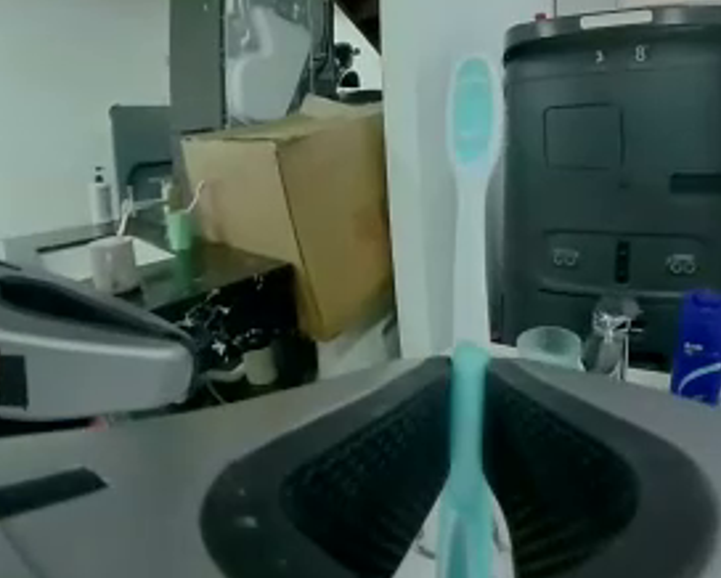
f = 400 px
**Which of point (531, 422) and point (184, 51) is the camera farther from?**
Looks like point (184, 51).

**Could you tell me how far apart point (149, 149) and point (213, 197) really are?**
It comes to 86.6 in.

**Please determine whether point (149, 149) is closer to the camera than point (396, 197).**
No

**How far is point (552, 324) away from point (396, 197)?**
It comes to 17.6 in.

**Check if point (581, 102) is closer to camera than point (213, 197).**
Yes

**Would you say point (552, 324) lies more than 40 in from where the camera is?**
No

